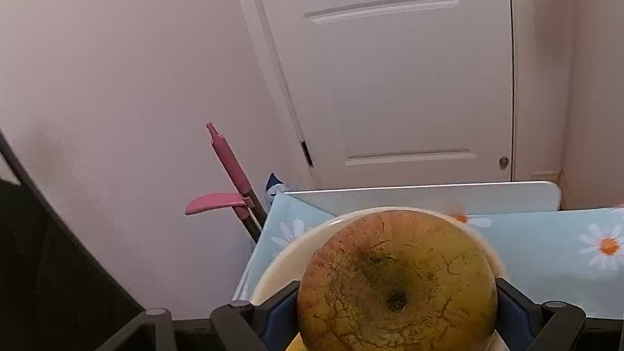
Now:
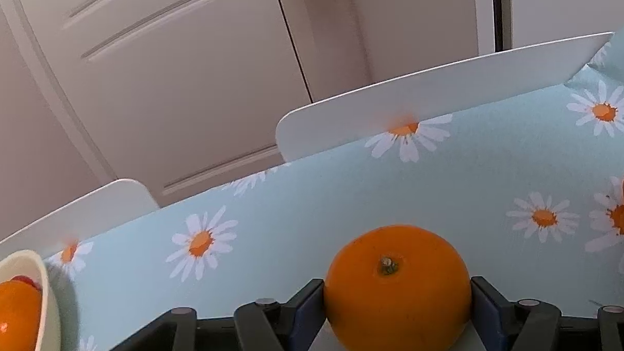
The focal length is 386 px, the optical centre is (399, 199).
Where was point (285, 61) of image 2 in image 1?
[503, 81]
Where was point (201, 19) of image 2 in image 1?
[437, 20]
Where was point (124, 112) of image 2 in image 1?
[334, 80]
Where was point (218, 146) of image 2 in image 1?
[415, 137]
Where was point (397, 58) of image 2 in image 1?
out of view
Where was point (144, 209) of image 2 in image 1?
[549, 208]
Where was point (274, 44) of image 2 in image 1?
[497, 63]
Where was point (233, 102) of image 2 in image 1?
[444, 103]
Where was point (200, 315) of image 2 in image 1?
[623, 295]
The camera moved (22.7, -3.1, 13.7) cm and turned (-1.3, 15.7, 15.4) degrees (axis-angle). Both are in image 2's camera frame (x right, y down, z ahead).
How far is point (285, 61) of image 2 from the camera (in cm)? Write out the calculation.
Match in image 1: (503, 81)
Lens distortion: too large to triangulate
Depth by eye ≈ 104.2 cm
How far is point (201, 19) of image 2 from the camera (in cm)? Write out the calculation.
Match in image 1: (437, 20)
Lens distortion: too large to triangulate
Depth by eye ≈ 87.1 cm
